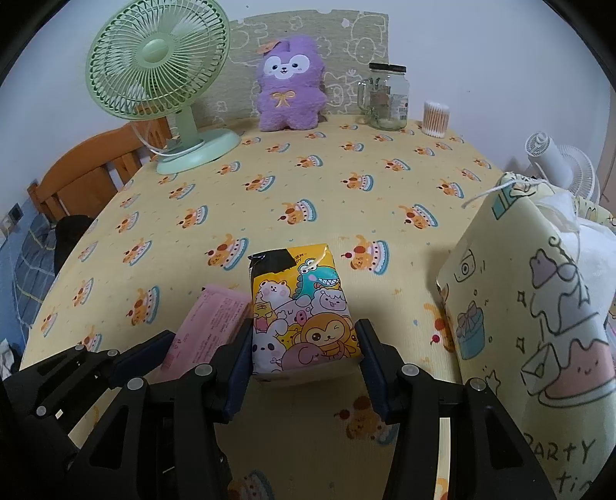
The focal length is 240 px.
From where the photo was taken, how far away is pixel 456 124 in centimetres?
44.9

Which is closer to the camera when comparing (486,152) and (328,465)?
(328,465)

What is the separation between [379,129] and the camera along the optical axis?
15.68 inches

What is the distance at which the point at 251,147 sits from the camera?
363 millimetres

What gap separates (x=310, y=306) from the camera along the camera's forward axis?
0.365 ft

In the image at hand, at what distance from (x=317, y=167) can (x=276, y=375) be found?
0.26 m

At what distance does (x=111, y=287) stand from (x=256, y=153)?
0.927ft

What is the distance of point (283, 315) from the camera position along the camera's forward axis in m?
0.11

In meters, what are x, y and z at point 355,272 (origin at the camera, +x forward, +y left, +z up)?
(0.173, -0.037, -0.006)

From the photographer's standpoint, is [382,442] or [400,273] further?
[400,273]

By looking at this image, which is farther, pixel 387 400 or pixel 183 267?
pixel 183 267

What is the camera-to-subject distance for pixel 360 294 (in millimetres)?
160

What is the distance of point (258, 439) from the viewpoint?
102mm

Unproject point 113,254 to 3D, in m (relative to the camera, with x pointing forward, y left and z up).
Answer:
(0.214, 0.229, 0.012)

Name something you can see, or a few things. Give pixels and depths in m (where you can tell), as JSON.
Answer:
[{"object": "glass jar", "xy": [387, 96]}, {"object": "white fan", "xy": [558, 165]}, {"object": "soft printed fabric basket", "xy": [531, 307]}, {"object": "cotton-swab tub", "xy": [435, 119], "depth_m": 0.360}, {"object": "wooden chair", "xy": [89, 169]}, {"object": "green desk fan", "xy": [161, 77]}]

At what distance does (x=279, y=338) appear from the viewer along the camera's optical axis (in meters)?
0.10

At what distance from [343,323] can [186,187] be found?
0.978 ft

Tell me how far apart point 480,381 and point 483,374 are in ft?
0.10
